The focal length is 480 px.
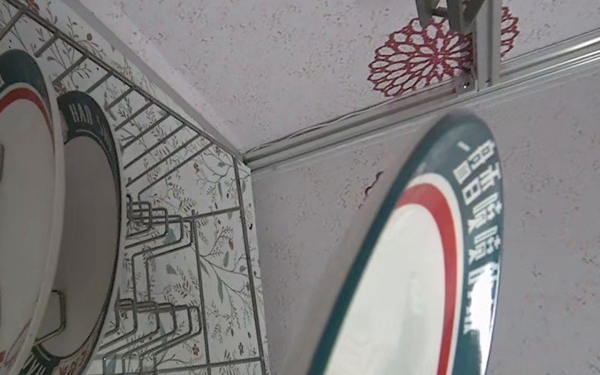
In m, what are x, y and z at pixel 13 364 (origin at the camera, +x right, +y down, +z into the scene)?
(-0.129, 0.074, 0.192)

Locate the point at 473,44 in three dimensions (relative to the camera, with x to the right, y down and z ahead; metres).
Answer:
(0.233, -0.181, 0.736)

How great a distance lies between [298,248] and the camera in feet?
2.89

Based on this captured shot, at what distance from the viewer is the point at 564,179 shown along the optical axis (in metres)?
0.77

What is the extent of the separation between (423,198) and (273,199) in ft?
2.55

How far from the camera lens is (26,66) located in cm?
23.8

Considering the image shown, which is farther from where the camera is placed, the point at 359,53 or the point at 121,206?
the point at 359,53

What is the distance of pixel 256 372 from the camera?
2.330 ft

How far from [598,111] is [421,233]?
2.439 ft

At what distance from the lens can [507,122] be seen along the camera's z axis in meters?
0.83

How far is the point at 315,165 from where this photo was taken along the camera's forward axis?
0.92 metres

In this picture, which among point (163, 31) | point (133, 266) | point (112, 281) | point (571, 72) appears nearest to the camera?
point (112, 281)

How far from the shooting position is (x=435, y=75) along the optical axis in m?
0.83

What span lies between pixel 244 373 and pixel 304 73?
0.43m

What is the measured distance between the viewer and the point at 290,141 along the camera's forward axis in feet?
3.03

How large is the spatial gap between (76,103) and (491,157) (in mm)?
211

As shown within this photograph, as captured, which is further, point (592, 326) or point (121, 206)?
point (592, 326)

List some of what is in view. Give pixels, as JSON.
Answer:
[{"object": "back plate", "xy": [91, 216]}]
